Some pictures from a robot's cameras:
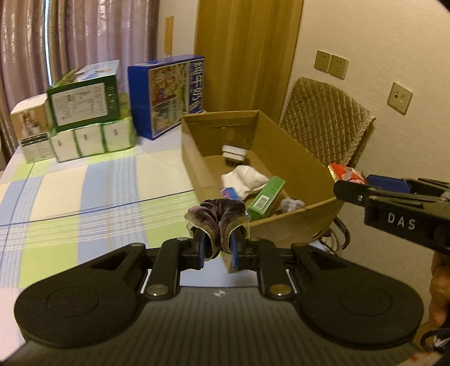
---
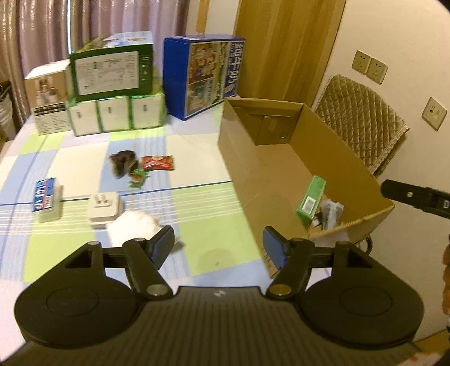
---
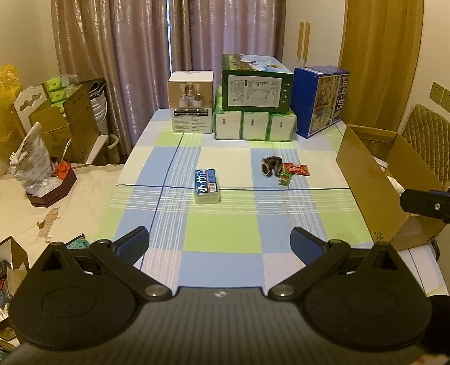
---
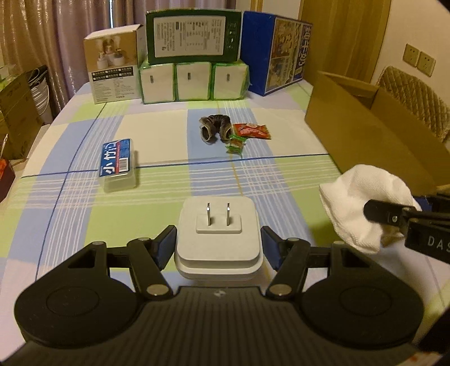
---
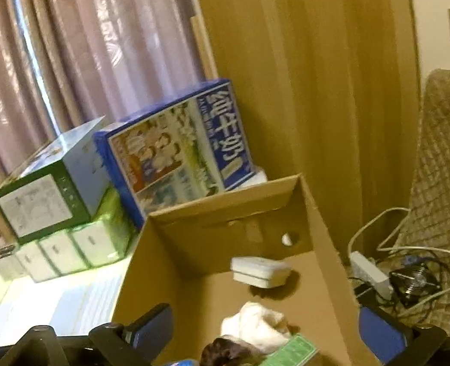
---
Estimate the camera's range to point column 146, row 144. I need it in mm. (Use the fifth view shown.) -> It's 557 mm away.
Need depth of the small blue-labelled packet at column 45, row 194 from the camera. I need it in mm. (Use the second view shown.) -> It's about 293 mm away.
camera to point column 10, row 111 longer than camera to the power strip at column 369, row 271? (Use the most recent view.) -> Yep
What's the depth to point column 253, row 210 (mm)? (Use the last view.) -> Point column 253, row 210 sits about 423 mm away.
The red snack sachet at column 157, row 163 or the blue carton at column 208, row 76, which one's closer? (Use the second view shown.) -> The closer one is the red snack sachet.
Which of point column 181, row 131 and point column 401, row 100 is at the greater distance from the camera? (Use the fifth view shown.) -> Point column 401, row 100 is further.
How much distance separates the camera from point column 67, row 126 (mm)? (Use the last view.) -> Its depth is about 1467 mm.
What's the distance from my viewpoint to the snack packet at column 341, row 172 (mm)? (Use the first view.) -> That's 187 mm.
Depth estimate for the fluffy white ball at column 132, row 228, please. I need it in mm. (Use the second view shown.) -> The fluffy white ball at column 132, row 228 sits about 276 mm away.
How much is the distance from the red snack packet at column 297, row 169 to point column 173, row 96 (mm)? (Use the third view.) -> ~416 mm
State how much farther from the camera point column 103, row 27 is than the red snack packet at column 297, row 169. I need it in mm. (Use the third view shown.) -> 523 mm more distance.
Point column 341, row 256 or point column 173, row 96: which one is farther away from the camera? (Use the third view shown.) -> I think point column 173, row 96.
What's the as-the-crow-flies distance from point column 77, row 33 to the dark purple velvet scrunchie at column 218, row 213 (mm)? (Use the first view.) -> ~1573 mm
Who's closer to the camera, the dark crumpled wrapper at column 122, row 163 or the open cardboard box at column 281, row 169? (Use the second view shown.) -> Going with the dark crumpled wrapper.
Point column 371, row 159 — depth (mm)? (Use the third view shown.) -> 413 mm from the camera.
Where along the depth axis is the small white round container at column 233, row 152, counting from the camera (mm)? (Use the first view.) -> That's 515 mm.
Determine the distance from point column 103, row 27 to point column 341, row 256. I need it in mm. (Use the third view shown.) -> Around 1788 mm, point to point.
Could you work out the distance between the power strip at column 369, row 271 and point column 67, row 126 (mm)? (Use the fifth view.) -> Straight line: 1465 mm.
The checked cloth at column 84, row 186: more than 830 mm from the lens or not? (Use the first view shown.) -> Nope
